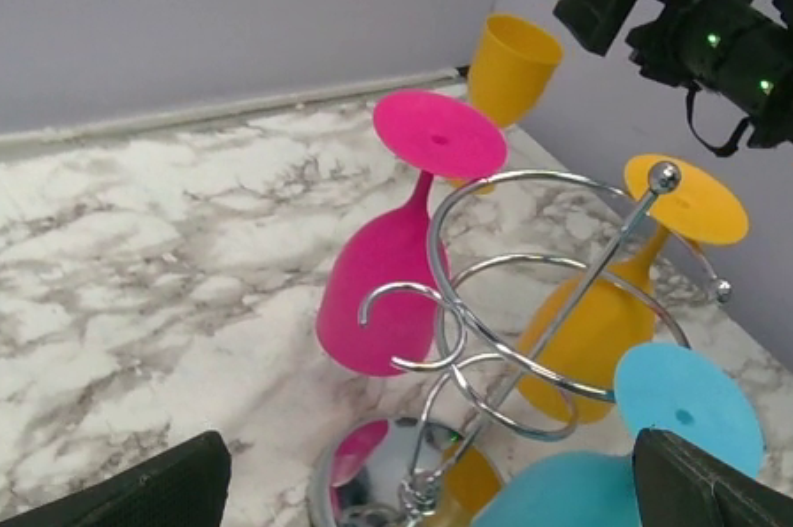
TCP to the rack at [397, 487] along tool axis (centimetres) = 15.9
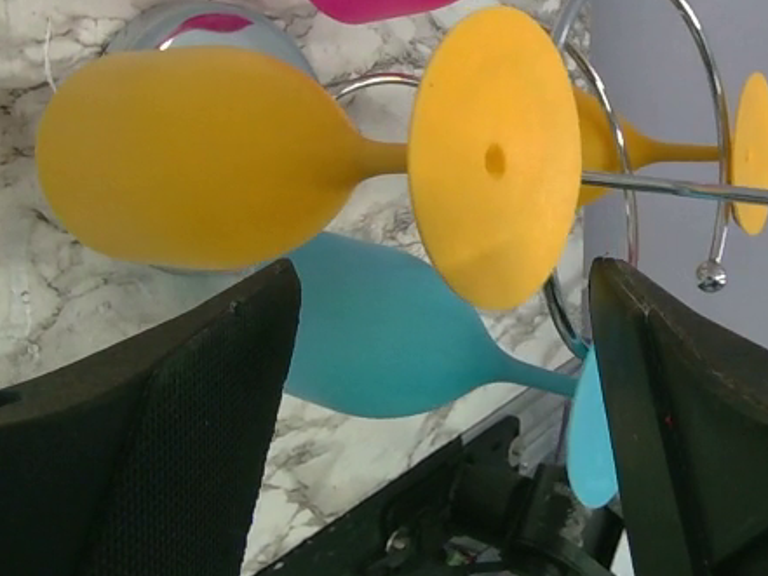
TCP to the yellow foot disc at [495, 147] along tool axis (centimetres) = 3.7
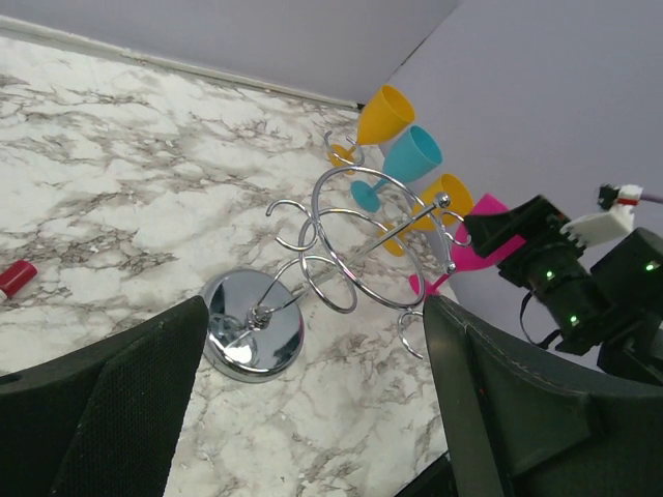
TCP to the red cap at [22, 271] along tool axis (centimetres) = 14.8
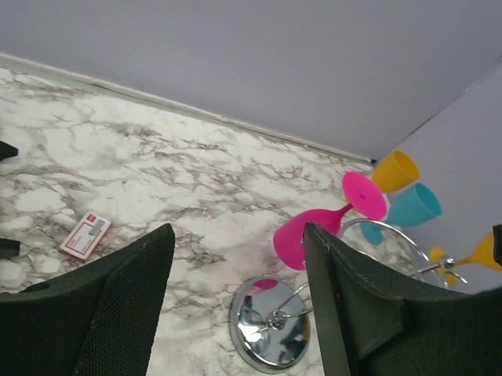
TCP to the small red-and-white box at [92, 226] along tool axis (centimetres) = 15.9
